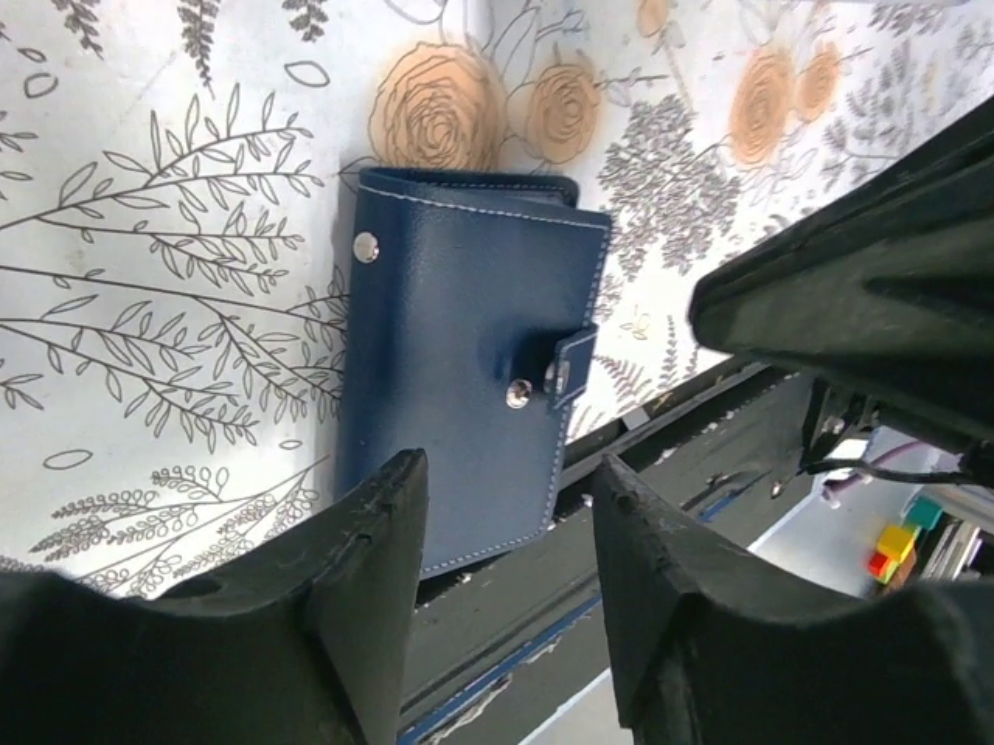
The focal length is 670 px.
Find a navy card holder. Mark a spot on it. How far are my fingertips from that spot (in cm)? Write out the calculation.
Where the fingertips would meet: at (504, 463), depth ≈ 14.9 cm
Navy card holder: at (476, 249), depth ≈ 15.8 cm
Ahead = object depth − fingertip depth = 15.8 − 14.9 = 0.9 cm
Right of the fingertips ≈ -0.7 cm
Down from the fingertips ≈ -5.0 cm
Straight-line distance = √(ahead² + right² + down²) = √(0.9² + (-0.7)² + (-5.0)²) = 5.1 cm
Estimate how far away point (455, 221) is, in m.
0.150
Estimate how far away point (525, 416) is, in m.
0.192
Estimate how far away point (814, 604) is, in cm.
6.5
